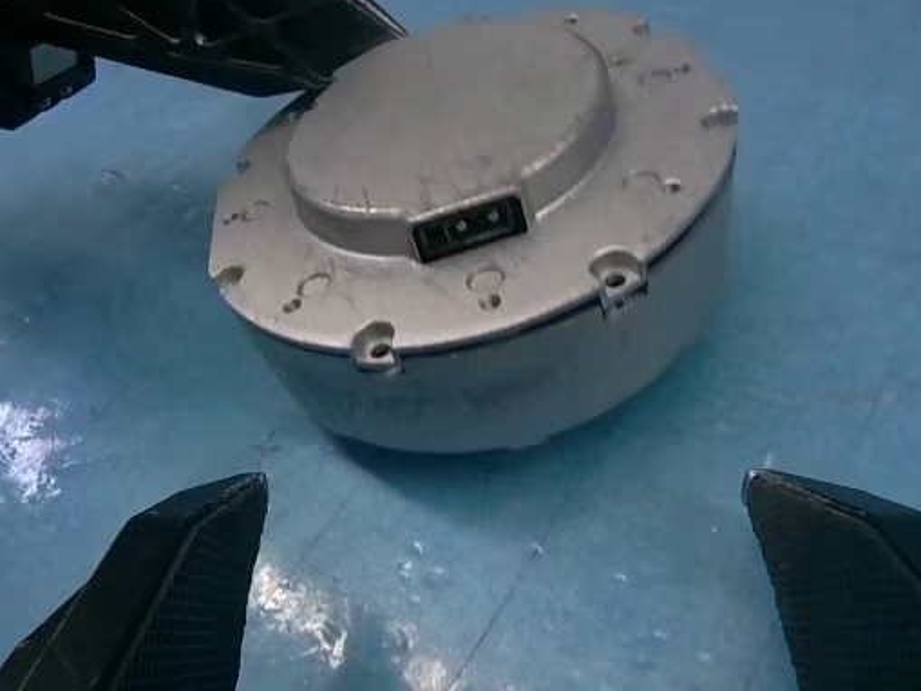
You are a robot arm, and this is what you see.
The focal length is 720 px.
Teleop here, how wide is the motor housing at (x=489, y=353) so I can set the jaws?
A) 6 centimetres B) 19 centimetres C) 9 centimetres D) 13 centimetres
C

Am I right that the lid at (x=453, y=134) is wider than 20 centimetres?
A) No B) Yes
A

